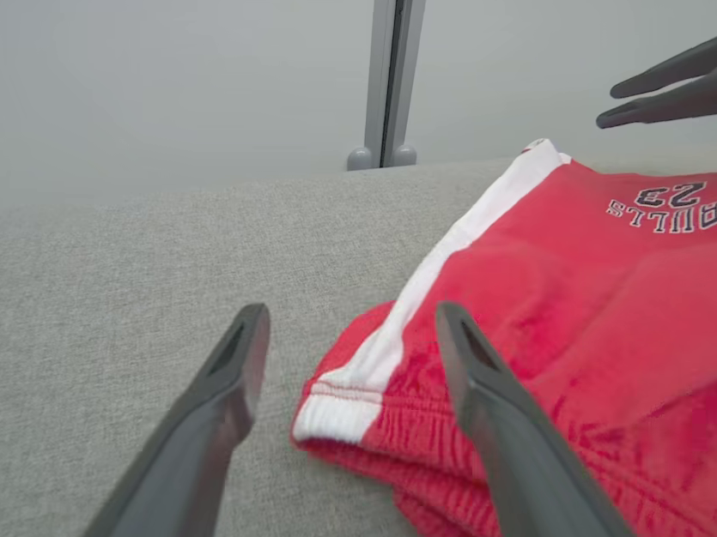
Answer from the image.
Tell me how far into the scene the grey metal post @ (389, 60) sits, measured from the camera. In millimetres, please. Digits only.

600

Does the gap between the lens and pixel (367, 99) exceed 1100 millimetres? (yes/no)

no

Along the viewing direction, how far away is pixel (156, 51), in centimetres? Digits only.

50.9

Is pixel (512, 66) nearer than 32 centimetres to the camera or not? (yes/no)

no

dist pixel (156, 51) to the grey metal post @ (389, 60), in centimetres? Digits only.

30.0

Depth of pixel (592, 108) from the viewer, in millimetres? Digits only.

723

